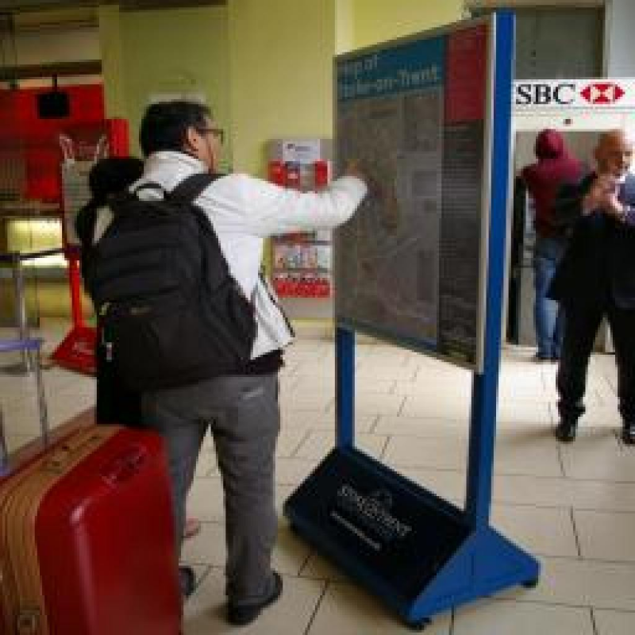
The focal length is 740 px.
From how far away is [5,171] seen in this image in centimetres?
674

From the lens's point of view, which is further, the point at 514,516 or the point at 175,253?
the point at 514,516

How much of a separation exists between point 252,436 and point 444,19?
4300mm

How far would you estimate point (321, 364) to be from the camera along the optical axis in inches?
200

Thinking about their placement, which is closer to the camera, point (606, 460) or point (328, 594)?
point (328, 594)

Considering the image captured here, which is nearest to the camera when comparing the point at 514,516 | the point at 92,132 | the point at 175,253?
the point at 175,253

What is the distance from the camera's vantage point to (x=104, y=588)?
5.29ft

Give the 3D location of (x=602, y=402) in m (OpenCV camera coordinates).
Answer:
(1.60, 0.48, 4.16)

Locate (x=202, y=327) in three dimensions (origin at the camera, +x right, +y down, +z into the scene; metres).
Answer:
(-0.28, 0.02, 1.77)

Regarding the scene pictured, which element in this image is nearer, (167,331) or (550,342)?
(167,331)

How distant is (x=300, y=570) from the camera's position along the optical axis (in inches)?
97.4

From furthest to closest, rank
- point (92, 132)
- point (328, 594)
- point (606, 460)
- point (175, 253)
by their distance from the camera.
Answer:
1. point (92, 132)
2. point (606, 460)
3. point (328, 594)
4. point (175, 253)

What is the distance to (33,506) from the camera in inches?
60.7

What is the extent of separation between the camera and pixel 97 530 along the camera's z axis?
1.59 metres

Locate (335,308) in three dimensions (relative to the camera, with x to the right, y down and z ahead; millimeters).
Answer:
(64, -33, 2664)

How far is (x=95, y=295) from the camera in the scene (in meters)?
1.78

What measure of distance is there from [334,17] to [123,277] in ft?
13.5

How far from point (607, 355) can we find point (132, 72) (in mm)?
4101

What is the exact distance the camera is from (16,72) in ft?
25.0

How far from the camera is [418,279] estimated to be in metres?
2.18

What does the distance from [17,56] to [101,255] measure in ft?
26.6

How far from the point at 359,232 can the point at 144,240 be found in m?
0.89

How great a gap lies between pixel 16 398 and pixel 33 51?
5.72 metres
